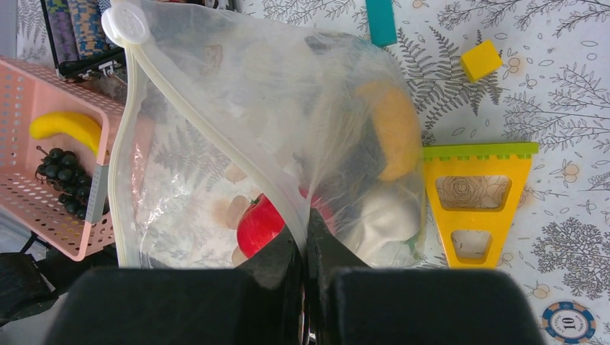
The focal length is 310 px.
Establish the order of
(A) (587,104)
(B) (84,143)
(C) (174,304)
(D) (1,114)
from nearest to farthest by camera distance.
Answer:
(C) (174,304) < (A) (587,104) < (B) (84,143) < (D) (1,114)

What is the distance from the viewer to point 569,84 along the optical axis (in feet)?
0.885

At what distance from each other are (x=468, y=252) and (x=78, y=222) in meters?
0.533

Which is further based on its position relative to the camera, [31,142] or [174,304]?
[31,142]

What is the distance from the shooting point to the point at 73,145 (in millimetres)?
501

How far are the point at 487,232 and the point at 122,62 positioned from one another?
482 millimetres

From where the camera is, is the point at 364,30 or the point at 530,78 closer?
the point at 530,78

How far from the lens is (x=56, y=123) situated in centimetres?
46.9

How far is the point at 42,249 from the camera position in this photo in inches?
20.58

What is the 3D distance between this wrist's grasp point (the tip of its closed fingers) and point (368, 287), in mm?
117

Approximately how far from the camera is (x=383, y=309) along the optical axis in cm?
3.1

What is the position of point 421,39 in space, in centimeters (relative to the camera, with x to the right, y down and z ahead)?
(11.3, -13.5, 30.7)

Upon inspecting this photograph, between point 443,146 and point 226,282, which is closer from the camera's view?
point 226,282

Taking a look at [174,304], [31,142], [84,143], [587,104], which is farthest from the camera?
[31,142]

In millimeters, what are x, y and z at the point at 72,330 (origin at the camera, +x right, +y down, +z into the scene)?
(-23, 15, 30)

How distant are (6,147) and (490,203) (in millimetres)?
730

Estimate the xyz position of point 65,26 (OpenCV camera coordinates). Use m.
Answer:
(-0.332, -0.204, 0.421)

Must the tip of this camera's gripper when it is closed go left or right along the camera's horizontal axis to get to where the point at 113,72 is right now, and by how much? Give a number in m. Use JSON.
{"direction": "left", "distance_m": 0.261}

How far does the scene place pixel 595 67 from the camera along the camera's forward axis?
0.262 m

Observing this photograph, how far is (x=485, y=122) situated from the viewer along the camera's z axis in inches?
11.65

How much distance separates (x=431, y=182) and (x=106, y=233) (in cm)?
43.0

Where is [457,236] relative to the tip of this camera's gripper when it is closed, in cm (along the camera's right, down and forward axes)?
(15.2, 4.3, 16.4)

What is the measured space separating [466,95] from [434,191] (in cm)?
9.8

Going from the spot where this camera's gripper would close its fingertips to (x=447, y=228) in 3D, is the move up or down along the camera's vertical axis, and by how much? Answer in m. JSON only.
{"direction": "down", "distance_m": 0.034}

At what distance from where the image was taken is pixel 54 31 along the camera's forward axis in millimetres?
425

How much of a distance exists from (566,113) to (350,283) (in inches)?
13.21

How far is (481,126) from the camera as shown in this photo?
11.72 inches
